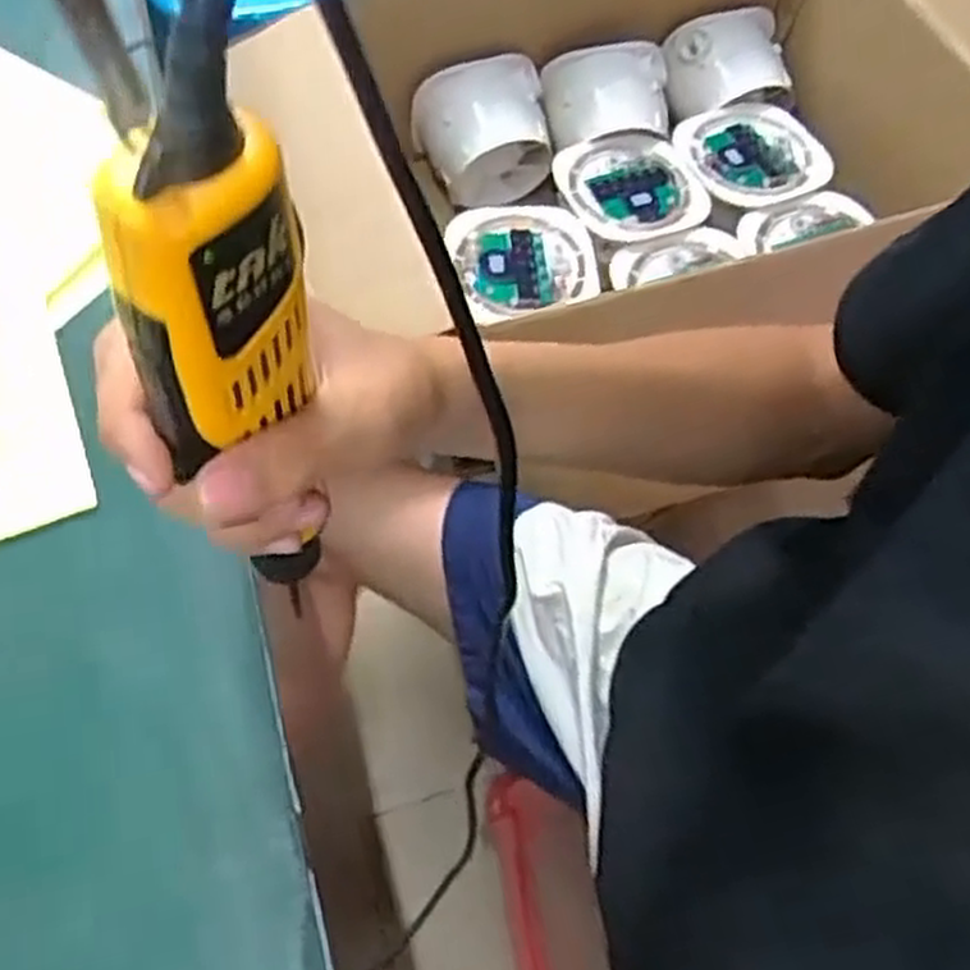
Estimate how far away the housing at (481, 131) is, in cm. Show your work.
Edges: (481, 58), (481, 209)
True size ~ 16.1 cm
Size in the image = 209 - 58 = 151 px
Focal length ~ 990 px
Depth = focal length * true size / size in the image = 990 * 16.1 / 151 = 105.6 cm
